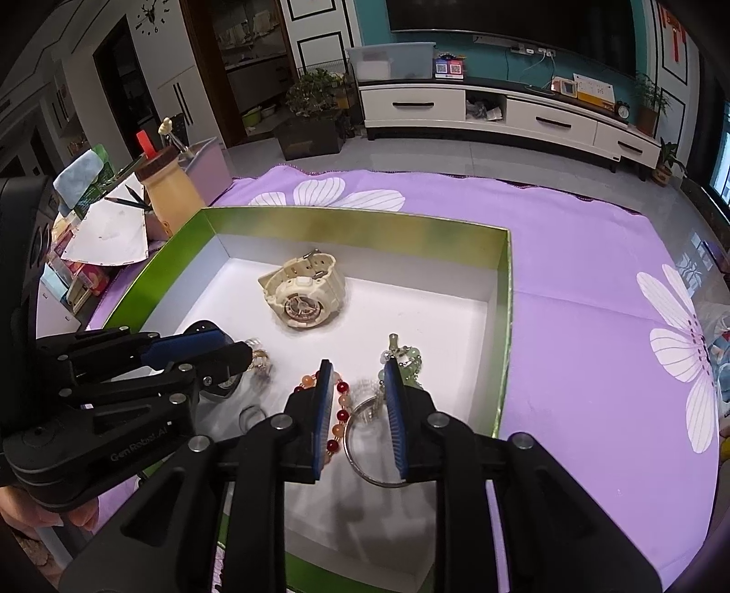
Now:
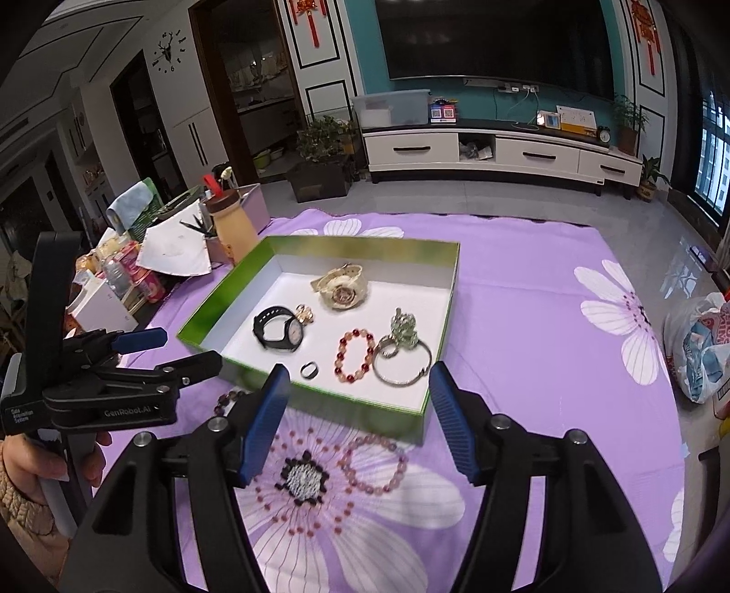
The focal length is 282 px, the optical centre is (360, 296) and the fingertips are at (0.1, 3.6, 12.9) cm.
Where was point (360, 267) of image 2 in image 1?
[333, 259]
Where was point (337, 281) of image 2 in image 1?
[291, 287]
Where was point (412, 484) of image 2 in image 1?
out of view
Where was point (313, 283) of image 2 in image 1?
[262, 281]
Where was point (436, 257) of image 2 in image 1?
[463, 250]
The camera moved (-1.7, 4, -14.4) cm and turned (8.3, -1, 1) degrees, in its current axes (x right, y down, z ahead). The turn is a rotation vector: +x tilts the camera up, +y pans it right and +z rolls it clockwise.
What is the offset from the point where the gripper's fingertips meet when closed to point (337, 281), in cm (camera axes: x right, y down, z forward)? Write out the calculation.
In image 1: (291, 287)
Lens distortion: small
With the camera's turn undone = (291, 287) rotated by (-8.3, 1, -1) degrees = (296, 329)
Parallax in y = 329 - 281 = 48 px
Pixels from centre = 329 - 296 = 33 px
Depth = (focal length · move down - pixels from centre · move ahead) / parallax = (282 · 4 - 33 · (-14.4)) / 48 = (1128 - (-475.2)) / 48 = 1603.2 / 48 = 33.4 cm
Right of the camera = (x - centre x) · depth / focal length = (337 - 360) · 33.4 / 282 = -2.7 cm
Down from the camera = (y - centre y) · depth / focal length = (281 - 296) · 33.4 / 282 = -1.8 cm
From the fingertips = (right, down, depth) - fingertips = (-2.7, -1.8, 33.4) - (0.1, 3.6, 12.9) = (-2.8, -5.4, 20.5) cm
If I closed now, would that point be between the fingertips? no
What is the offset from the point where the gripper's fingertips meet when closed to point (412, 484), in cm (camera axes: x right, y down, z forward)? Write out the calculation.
In image 1: out of view, so can't triangulate
Depth ≈ 19.2 cm
Right of the camera ≈ 4.3 cm
Down from the camera ≈ 15.5 cm
From the fingertips = (right, down, depth) - fingertips = (4.3, 15.5, 19.2) - (0.1, 3.6, 12.9) = (4.2, 11.9, 6.3) cm
If I closed now, would that point be between the fingertips? no
